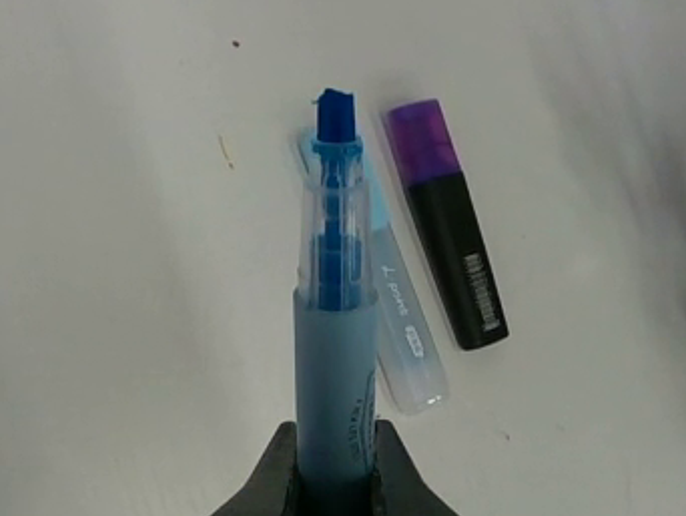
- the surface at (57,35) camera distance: 27.8 cm
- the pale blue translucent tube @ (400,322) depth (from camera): 30.6 cm
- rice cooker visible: N
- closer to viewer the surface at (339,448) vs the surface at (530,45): the surface at (339,448)
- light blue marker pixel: (337,358)
